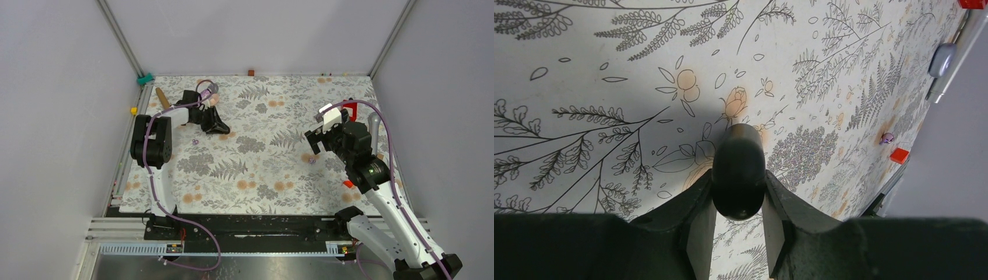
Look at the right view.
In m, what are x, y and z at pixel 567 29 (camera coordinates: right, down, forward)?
(-0.058, -0.038, 0.083)

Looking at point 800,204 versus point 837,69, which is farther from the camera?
point 837,69

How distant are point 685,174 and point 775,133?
0.081 meters

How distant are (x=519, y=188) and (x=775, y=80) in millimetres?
143

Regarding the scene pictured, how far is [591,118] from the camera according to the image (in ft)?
0.325

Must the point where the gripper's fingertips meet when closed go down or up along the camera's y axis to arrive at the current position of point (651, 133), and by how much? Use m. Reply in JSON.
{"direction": "up", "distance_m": 0.023}

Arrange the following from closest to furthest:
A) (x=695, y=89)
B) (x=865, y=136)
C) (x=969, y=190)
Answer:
(x=695, y=89) < (x=865, y=136) < (x=969, y=190)

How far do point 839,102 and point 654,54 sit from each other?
203mm

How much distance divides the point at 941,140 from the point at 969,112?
3.96 inches

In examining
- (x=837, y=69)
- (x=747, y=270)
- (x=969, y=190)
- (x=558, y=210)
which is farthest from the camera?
(x=969, y=190)

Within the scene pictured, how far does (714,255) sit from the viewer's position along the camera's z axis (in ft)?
0.672

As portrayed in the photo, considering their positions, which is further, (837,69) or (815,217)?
(837,69)

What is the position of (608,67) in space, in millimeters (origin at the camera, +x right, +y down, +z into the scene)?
(-52, -29, 96)

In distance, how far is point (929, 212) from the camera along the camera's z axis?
32.04 inches

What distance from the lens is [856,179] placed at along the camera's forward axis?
0.431 metres

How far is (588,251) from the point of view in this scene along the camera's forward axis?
0.032 meters

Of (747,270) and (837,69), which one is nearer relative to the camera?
(837,69)

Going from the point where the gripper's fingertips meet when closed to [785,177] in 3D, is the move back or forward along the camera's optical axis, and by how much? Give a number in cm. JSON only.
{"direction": "forward", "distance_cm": 8.7}

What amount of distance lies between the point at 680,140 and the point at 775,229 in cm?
7.1

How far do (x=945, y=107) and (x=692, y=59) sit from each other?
0.800 m

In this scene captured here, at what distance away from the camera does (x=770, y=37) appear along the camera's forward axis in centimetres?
15.0

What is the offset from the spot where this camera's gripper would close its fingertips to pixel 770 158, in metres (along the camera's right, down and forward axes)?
(0.026, -0.005, 0.057)

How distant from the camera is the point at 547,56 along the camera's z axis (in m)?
0.082

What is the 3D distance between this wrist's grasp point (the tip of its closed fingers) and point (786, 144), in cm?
7.9

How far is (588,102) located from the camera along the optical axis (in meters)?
0.096

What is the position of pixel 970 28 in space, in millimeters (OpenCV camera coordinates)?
(465, -233, 507)

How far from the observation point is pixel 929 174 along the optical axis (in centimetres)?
77.0
